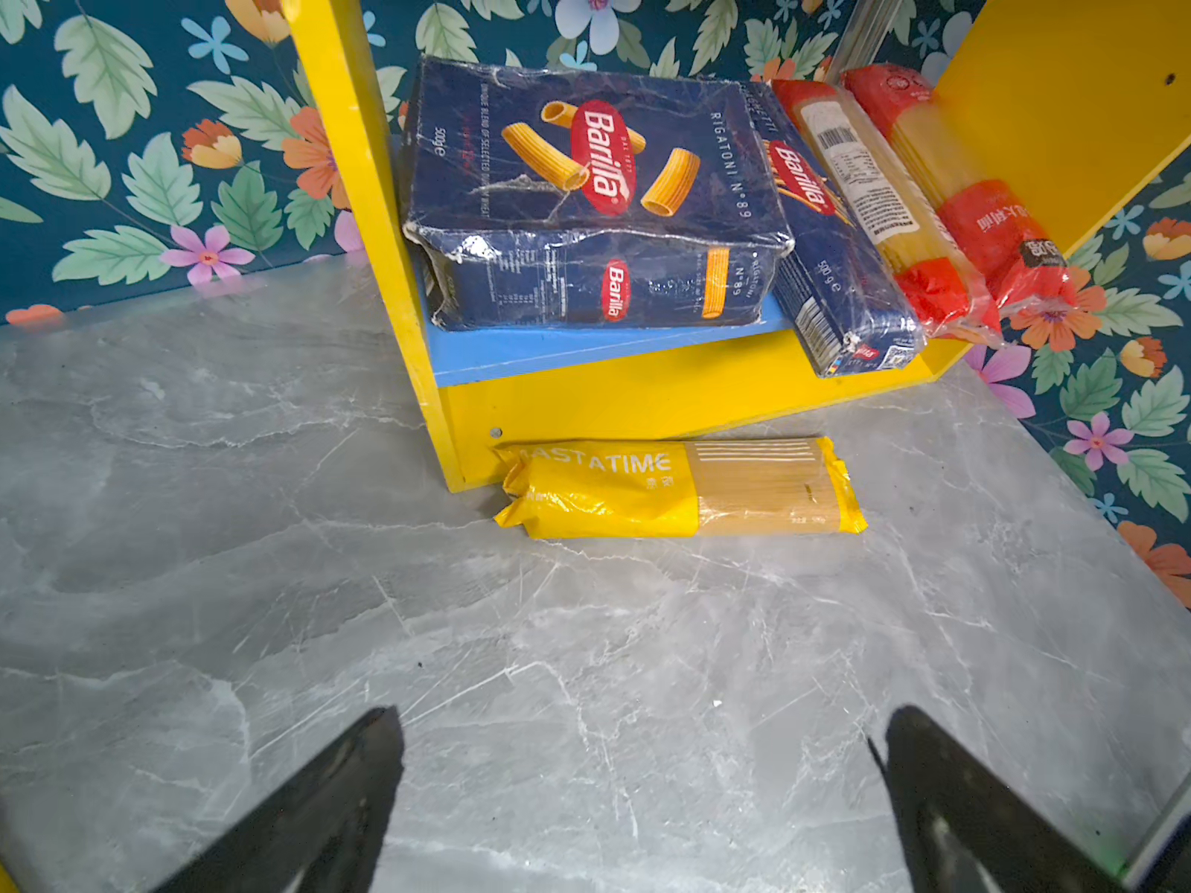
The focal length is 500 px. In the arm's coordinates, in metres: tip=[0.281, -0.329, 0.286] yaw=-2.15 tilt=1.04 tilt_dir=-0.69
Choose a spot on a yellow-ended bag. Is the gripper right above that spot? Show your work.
Yellow-ended bag: pixel (585, 488)
Going straight down, the gripper lands at: (565, 774)
Error right in the picture ≈ -0.002 m
Error up in the picture ≈ 0.166 m
Picture right, in the arm's axes = (cos(yaw), sin(yaw)) = (cos(-2.15), sin(-2.15)) = (-0.547, -0.837)
Picture up, in the arm's axes = (-sin(yaw), cos(yaw)) = (0.837, -0.547)
Move = error right * picture right + error up * picture up = -0.002 * (-0.547, -0.837) + 0.166 * (0.837, -0.547) = (0.140, -0.089) m
New position = tip + move = (0.281, -0.329) + (0.140, -0.089) = (0.421, -0.418) m
Distance to move = sqrt(0.140^2 + (-0.089)^2) = 0.166 m
Lined up (within 0.02 m)? 0.166 >= 0.02, so no
